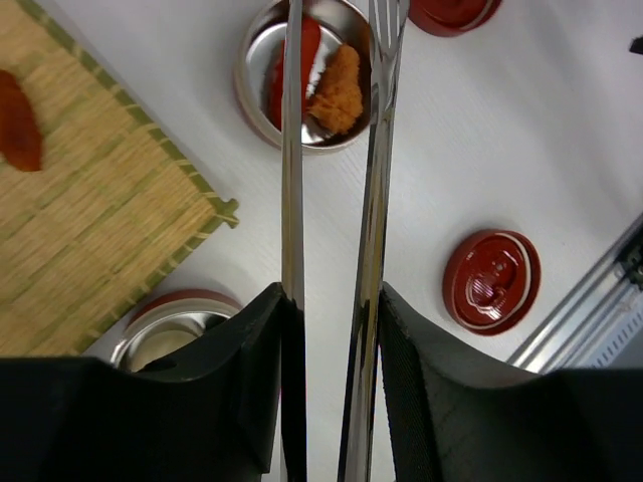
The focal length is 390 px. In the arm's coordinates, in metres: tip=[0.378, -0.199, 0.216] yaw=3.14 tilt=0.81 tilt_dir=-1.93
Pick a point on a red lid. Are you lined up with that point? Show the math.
Red lid: pixel (492, 273)
Going straight down, the gripper lands at: (251, 237)
Error right in the picture ≈ 0.259 m
Error up in the picture ≈ -0.052 m
Picture right, in the arm's axes = (cos(yaw), sin(yaw)) = (cos(3.14), sin(3.14)) = (-1.000, 0.002)
Picture up, in the arm's axes = (-sin(yaw), cos(yaw)) = (-0.002, -1.000)
Move = error right · picture right + error up · picture up = 0.259 · (-1.000, 0.002) + (-0.052) · (-0.002, -1.000) = (-0.259, 0.053) m
Target = tip + move = (0.378, -0.199) + (-0.259, 0.053) = (0.119, -0.146) m
Distance to move = √((-0.259)² + 0.053²) = 0.264 m
Lined up (within 0.02 m)? 0.264 ≥ 0.02, so no
